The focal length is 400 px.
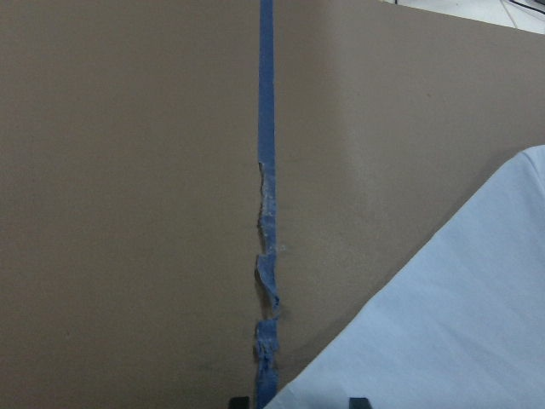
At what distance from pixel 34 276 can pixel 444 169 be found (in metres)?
0.233

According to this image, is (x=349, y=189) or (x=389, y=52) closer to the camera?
(x=349, y=189)

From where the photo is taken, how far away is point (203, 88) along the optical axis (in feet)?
0.820

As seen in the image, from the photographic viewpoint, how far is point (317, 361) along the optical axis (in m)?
0.170

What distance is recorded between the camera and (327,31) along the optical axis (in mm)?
308

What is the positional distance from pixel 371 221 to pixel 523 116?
176 millimetres

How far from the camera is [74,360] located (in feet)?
0.510

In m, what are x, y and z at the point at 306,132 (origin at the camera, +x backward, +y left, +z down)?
(-0.246, -0.021, -0.046)

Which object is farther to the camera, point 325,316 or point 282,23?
point 282,23

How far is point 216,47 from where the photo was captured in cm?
27.4

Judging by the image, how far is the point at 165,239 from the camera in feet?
0.624

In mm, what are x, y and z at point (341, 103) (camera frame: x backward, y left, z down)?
(-266, -46, -69)

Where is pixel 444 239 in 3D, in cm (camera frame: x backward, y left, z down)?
(-22.1, -9.5, 1.8)

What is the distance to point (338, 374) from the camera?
6.70 inches

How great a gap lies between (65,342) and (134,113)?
0.129 metres

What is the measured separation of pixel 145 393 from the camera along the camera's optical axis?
0.505 ft

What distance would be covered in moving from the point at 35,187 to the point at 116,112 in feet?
0.203

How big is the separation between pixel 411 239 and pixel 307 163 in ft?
0.237

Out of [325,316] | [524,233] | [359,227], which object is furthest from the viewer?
[524,233]

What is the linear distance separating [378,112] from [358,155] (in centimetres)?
4.6

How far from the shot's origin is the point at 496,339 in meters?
0.195

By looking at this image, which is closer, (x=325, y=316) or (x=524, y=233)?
(x=325, y=316)

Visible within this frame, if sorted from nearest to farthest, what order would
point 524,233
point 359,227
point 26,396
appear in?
point 26,396, point 359,227, point 524,233
